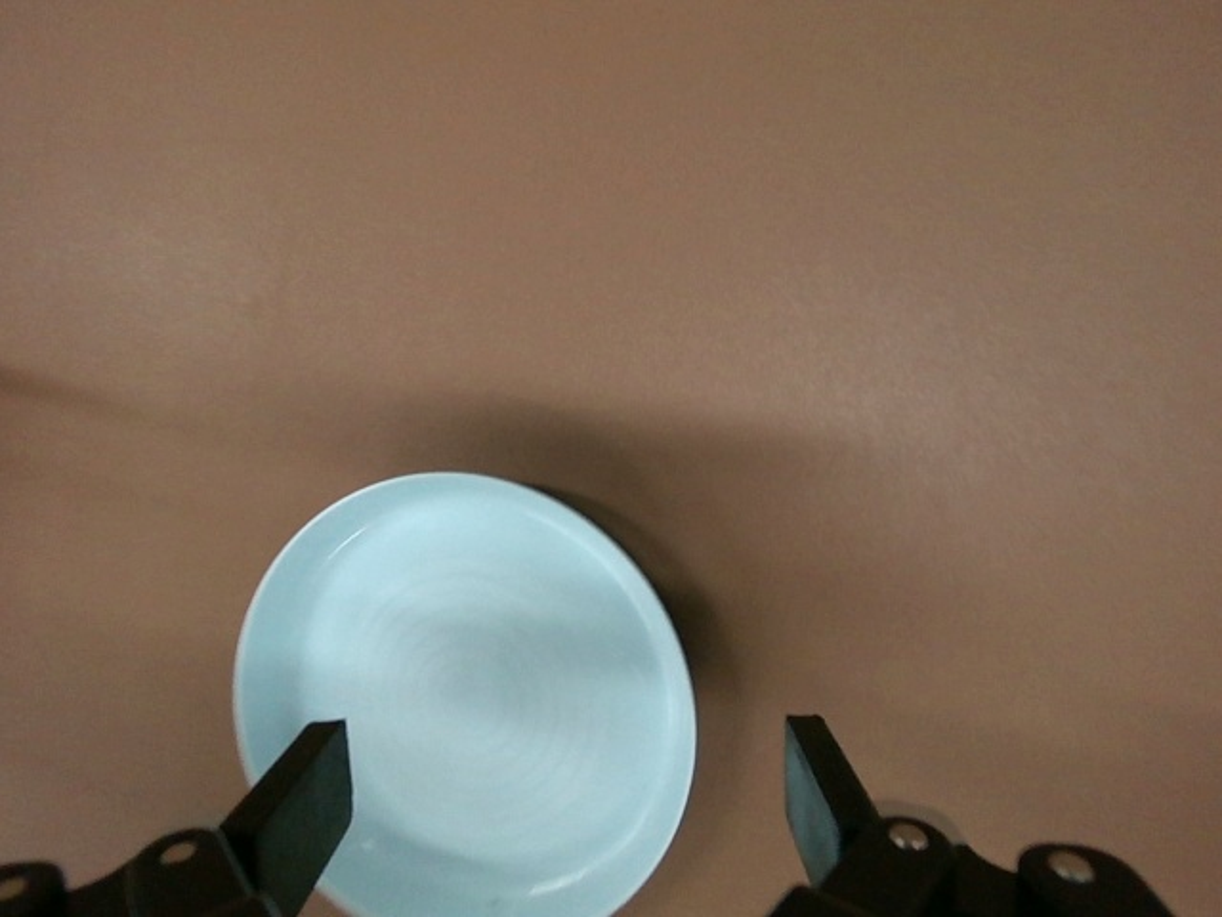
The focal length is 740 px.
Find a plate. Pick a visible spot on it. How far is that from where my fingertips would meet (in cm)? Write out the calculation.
Where the fingertips would meet: at (567, 730), depth ~ 16.4 cm
Plate: at (493, 650), depth ~ 29.6 cm
Forward = object depth - fingertip depth = 29.6 - 16.4 = 13.2 cm
Right of the fingertips ~ -3.8 cm
Down from the fingertips ~ 1.6 cm
Straight-line distance = sqrt(forward**2 + right**2 + down**2) = sqrt(13.2**2 + (-3.8)**2 + 1.6**2) = 13.8 cm
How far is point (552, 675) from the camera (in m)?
0.291
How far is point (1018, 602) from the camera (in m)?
0.263
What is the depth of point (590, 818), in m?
0.291
